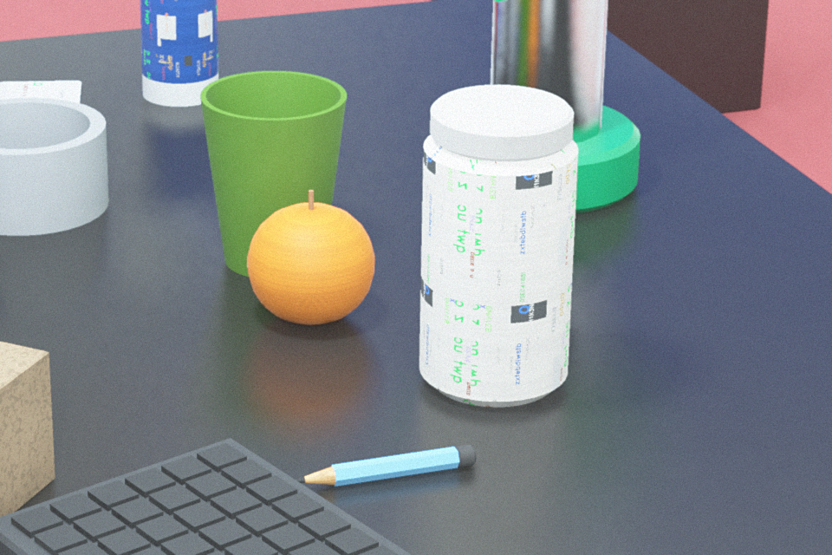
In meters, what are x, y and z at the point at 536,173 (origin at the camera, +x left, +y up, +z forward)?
(-0.056, 0.048, 1.114)

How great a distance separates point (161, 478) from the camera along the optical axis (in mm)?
1060

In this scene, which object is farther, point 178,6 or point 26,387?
point 178,6

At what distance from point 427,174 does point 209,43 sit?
1.427ft

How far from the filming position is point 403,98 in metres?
1.565

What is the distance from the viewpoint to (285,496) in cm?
105.0

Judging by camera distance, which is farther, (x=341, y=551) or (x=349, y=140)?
(x=349, y=140)

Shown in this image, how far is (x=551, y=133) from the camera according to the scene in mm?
1114

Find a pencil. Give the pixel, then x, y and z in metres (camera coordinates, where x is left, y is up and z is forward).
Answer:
(393, 466), at (0.010, -0.086, 1.095)

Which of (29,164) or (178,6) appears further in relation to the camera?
(178,6)

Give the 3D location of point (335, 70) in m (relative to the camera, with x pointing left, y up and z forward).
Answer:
(0.053, 0.138, 1.612)

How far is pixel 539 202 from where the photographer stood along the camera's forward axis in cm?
112.1

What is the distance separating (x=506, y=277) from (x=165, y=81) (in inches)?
18.52

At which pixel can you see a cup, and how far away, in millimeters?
[269, 148], 1258 millimeters

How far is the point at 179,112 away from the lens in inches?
60.39

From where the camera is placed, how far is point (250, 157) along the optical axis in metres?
1.262

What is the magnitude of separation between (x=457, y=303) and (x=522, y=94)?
10.4 centimetres

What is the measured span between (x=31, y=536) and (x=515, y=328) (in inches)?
10.15

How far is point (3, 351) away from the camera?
1065 mm
